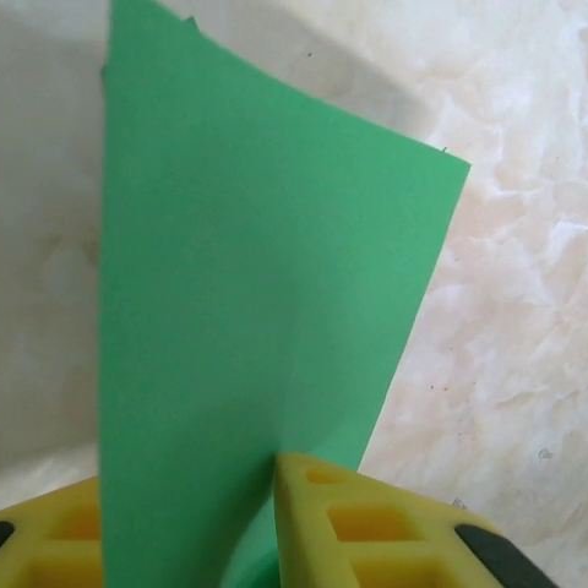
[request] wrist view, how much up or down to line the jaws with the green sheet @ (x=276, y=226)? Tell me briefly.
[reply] Approximately 43 mm up.
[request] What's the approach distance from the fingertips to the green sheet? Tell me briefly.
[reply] I'd say 22 mm.
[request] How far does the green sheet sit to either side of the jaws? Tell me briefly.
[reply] Maybe 8 mm right.
